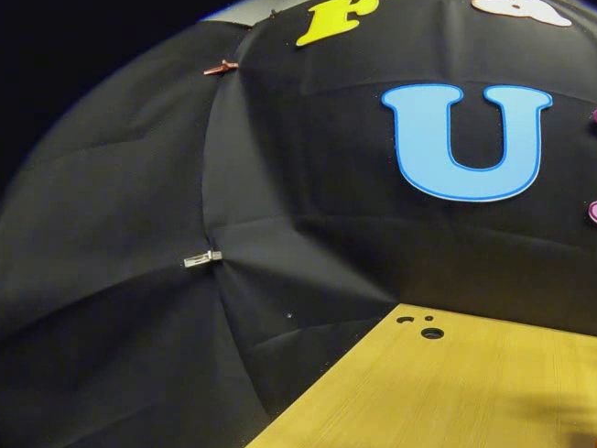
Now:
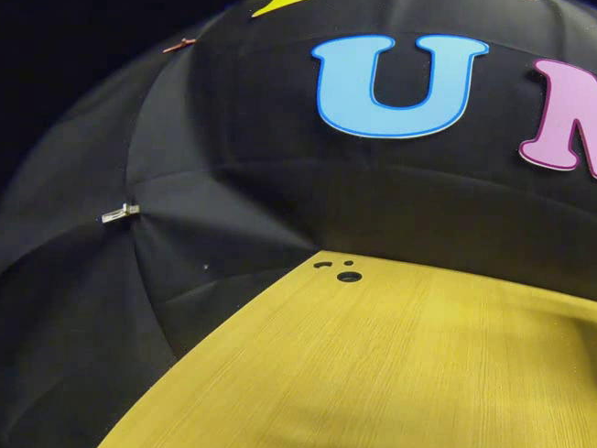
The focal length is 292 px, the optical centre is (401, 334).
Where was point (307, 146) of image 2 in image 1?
[388, 203]
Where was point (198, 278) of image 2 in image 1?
[282, 327]
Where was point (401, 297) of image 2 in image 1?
[484, 353]
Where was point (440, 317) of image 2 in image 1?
[520, 373]
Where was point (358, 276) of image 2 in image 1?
[440, 332]
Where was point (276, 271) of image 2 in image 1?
[359, 323]
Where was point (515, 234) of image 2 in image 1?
[584, 290]
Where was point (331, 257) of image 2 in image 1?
[411, 312]
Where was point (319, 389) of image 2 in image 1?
[421, 444]
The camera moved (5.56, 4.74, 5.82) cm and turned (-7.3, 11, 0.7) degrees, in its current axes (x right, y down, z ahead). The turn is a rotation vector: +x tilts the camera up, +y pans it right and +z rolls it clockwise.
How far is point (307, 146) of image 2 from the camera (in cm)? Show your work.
Match in image 1: (388, 203)
Lens distortion: too large to triangulate
Depth by eye ~ 46.6 cm
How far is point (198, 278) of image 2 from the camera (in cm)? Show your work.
Match in image 1: (282, 327)
Lens distortion: too large to triangulate
Depth by eye ~ 60.3 cm
